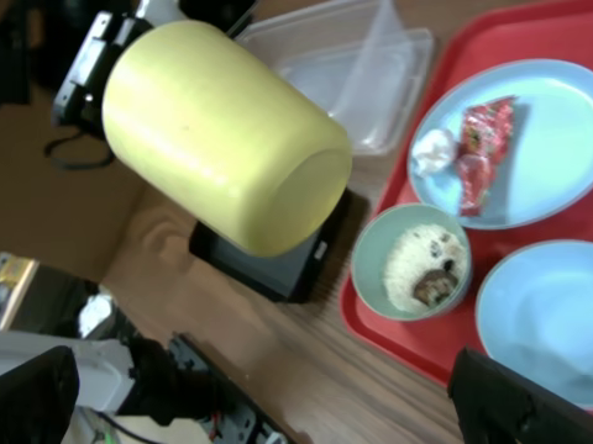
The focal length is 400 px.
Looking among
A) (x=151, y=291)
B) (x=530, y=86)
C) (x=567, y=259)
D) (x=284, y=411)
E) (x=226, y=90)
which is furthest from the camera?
(x=151, y=291)

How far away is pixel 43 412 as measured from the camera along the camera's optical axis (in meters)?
0.077

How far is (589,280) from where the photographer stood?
0.334 metres

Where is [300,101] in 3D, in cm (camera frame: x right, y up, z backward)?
(0.1, 4.2, -13.9)

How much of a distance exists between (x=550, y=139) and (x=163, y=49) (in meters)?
0.388

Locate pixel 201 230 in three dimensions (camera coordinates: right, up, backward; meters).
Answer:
(-0.164, -0.014, -0.681)

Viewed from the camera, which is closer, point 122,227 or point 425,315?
point 425,315

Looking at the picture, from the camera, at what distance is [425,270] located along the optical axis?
416 mm

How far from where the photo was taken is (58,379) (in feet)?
0.271

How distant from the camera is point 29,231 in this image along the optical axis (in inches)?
31.67

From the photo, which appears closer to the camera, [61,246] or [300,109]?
[300,109]

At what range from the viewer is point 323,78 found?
25.74 inches

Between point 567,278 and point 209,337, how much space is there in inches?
18.38

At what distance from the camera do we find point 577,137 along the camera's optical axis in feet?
1.256

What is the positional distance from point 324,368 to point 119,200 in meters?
0.674

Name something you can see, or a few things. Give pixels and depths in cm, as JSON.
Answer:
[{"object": "tissue wad", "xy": [431, 151], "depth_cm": 43.5}, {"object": "red wrapper", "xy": [479, 149], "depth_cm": 43.1}]

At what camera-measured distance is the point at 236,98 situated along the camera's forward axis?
0.431 ft

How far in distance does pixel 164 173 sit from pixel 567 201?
0.355 meters
